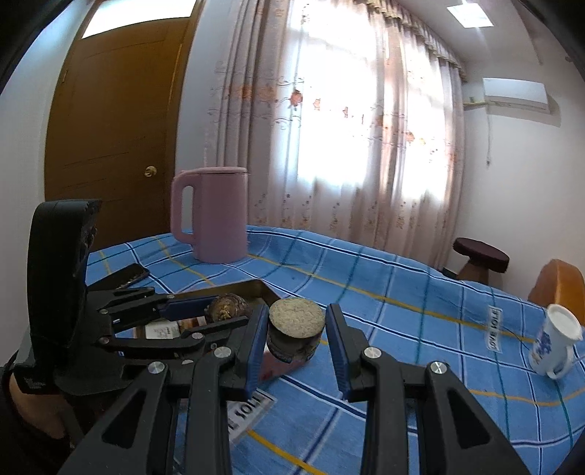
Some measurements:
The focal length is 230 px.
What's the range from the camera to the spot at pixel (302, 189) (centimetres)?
Approx. 120.9 cm.
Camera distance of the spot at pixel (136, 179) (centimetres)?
Approx. 86.5 cm.
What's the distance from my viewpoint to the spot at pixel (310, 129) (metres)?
Approx. 1.091 m.
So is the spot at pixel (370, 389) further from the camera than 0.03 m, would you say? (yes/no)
Yes.
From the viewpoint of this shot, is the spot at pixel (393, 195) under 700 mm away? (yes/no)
No.
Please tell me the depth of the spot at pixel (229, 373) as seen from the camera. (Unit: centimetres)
Approx. 7.0 cm.
